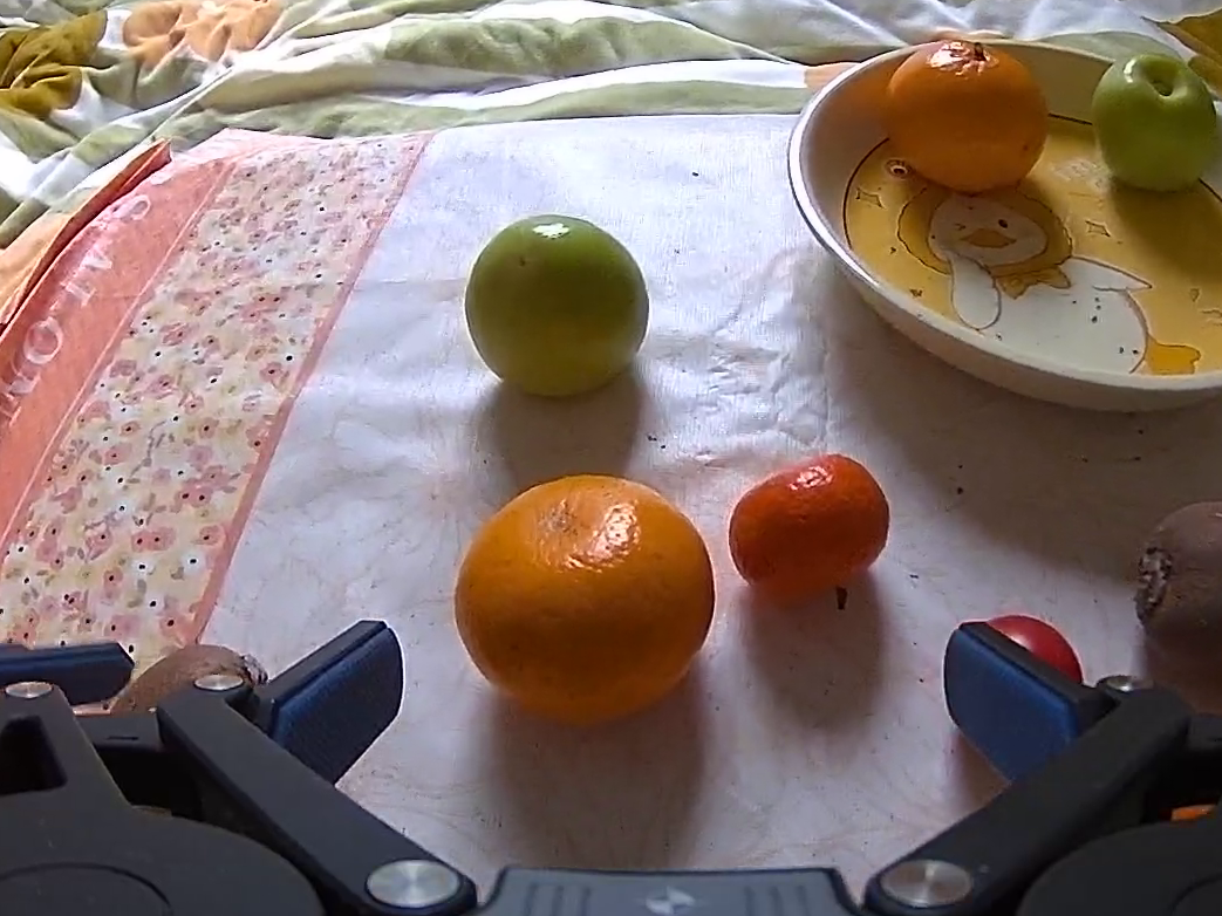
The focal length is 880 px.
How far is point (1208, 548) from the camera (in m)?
0.177
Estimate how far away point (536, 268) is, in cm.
24.0
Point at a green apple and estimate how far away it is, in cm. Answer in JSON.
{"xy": [552, 293], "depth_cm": 24.1}
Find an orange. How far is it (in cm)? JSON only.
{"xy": [585, 583], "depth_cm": 18.2}
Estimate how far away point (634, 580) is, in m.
0.184
